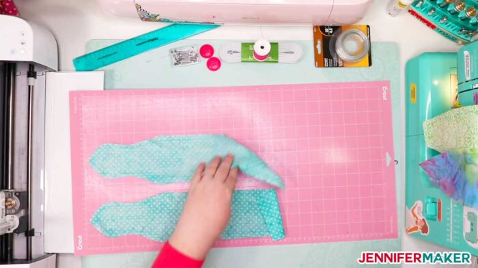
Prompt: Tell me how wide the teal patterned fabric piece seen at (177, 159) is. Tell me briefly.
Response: About 9.1 centimeters across.

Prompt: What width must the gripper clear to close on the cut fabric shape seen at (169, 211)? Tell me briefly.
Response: 9.7 centimeters wide.

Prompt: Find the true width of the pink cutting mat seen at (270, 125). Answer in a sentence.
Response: I'd put it at 32.5 centimeters.

